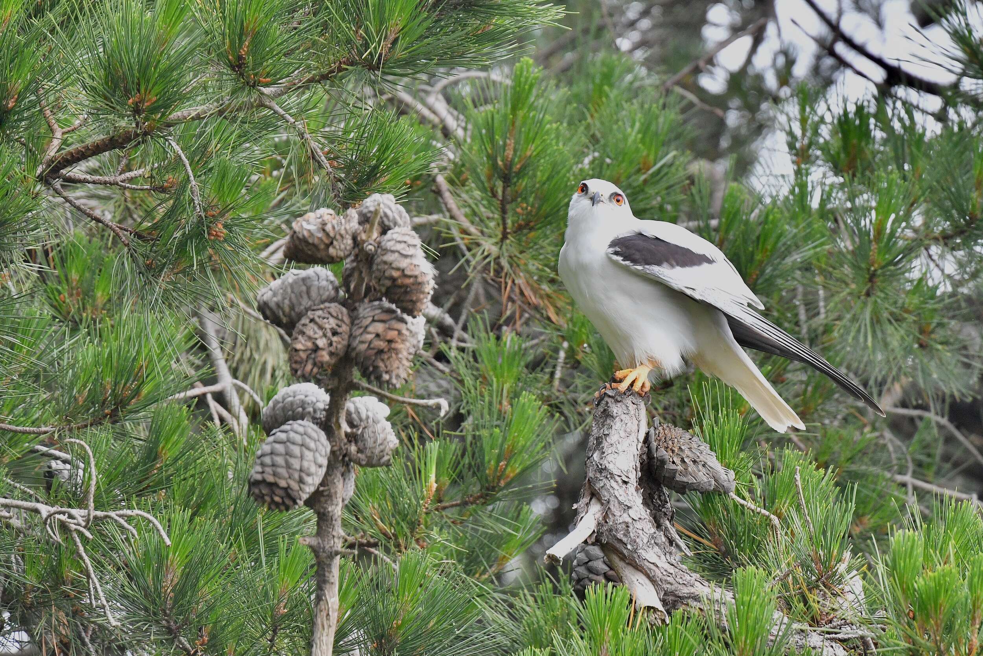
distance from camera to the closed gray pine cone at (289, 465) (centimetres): 120.6
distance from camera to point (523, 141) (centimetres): 203.9
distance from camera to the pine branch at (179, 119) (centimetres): 150.0
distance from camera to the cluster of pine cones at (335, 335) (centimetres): 122.3
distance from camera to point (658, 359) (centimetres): 179.5
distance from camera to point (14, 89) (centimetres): 142.0
